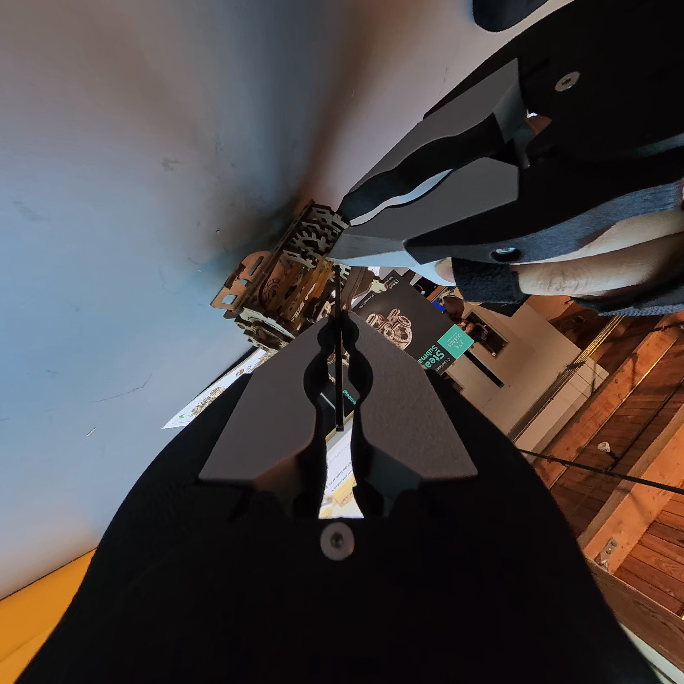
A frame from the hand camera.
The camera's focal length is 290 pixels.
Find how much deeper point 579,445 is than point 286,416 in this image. about 3903 mm
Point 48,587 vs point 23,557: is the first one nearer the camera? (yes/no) no
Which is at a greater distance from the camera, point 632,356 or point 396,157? point 632,356
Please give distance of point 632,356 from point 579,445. about 1457 mm
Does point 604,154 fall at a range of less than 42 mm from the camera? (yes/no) no
